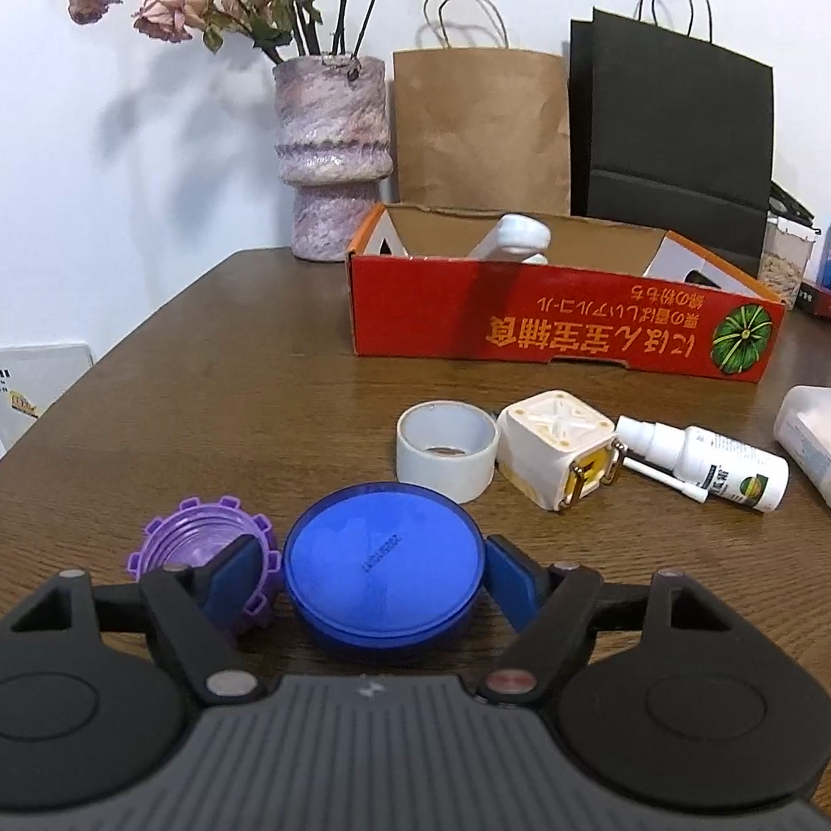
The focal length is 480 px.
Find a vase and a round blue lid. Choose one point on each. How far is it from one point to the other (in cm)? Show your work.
Vase: at (330, 159), depth ≈ 43.5 cm
Round blue lid: at (382, 569), depth ≈ 13.6 cm
Gap in the image plane ≈ 32.0 cm
Depth gap = 43.5 − 13.6 = 29.9 cm
Straight-line distance = √(gap in the image plane² + depth gap²) = √(32.0² + 29.9²) = 43.8 cm
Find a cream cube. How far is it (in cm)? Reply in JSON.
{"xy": [557, 456], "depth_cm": 17.8}
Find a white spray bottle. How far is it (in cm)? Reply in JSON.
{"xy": [707, 464], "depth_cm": 18.3}
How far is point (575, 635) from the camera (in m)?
0.072
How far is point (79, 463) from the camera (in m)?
0.229
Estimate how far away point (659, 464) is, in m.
0.201
